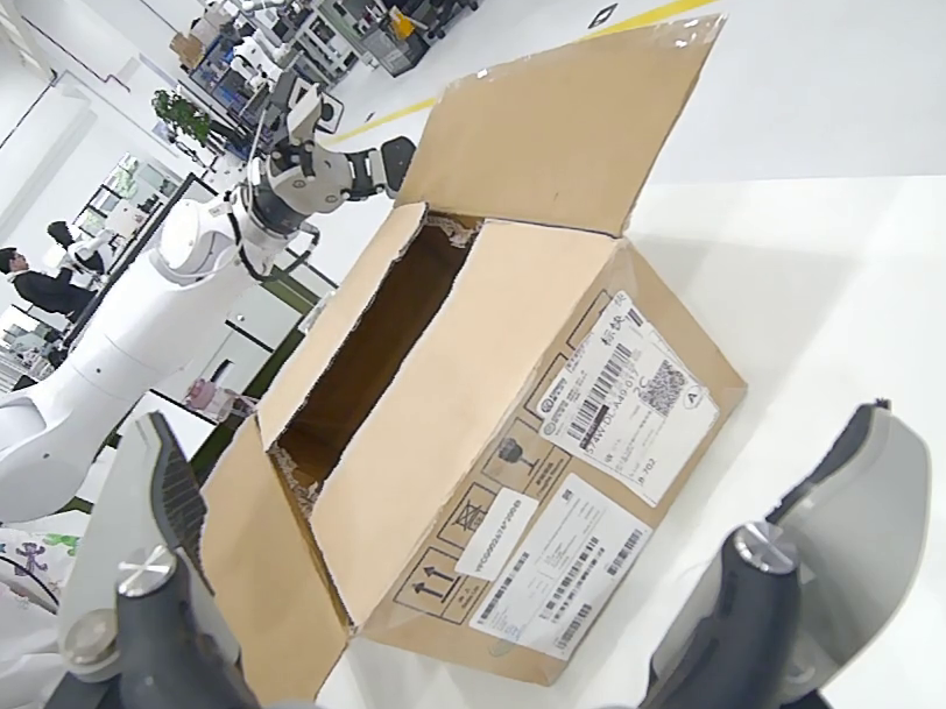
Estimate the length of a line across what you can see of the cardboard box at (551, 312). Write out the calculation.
True size ≈ 32.1 cm
Edge pixels: (358, 631), (703, 62)
Apparent size = sqrt((703 - 358)^2 + (631 - 62)^2) = 665 px
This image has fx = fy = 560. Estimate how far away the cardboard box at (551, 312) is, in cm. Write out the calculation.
Distance from the camera = focal length * true size / apparent size = 560 * 32.1 / 665 = 27.0 cm
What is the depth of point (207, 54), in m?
5.370
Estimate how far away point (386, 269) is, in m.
0.475
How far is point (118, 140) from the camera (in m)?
5.899
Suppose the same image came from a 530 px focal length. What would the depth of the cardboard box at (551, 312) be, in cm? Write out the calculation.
Distance from the camera = focal length * true size / apparent size = 530 * 32.1 / 665 = 25.6 cm
